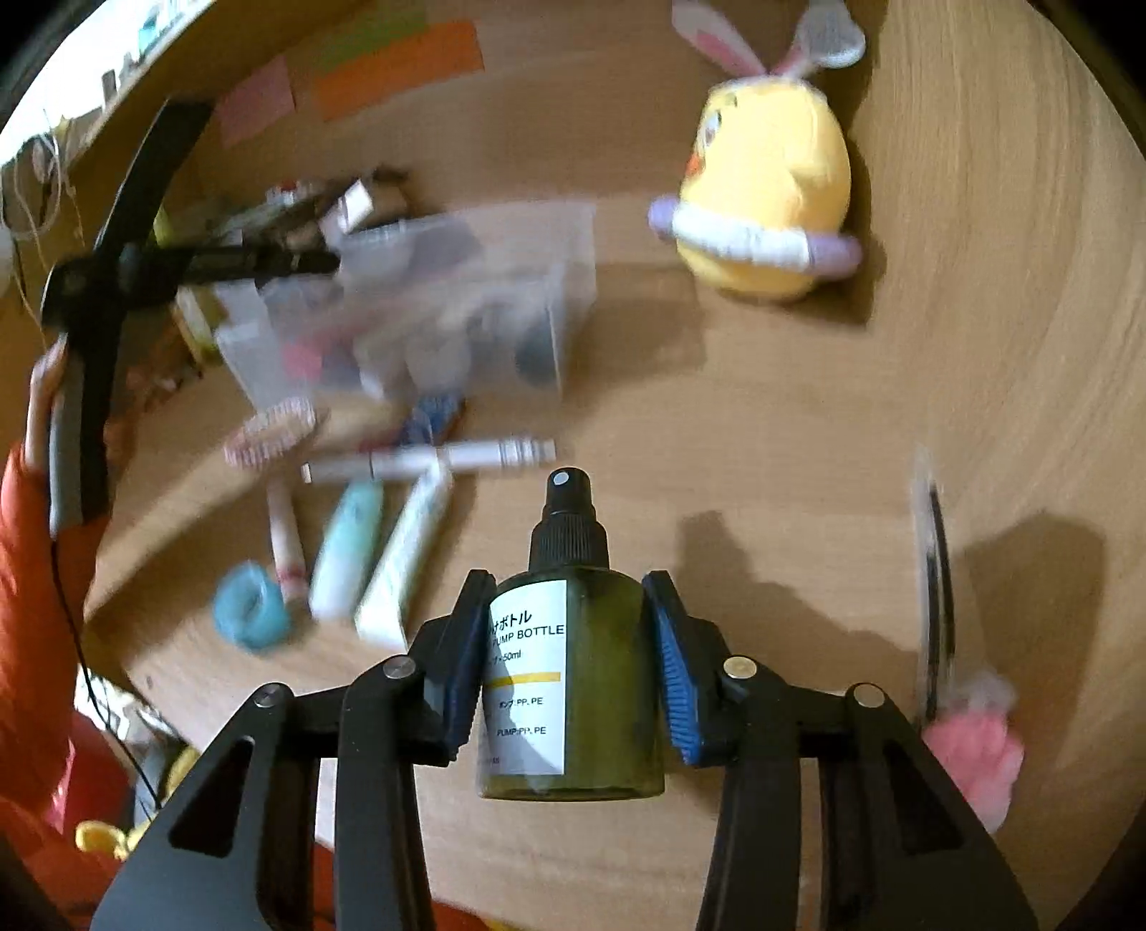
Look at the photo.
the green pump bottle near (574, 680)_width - 3.7 cm
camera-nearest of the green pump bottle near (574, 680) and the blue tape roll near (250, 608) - the green pump bottle
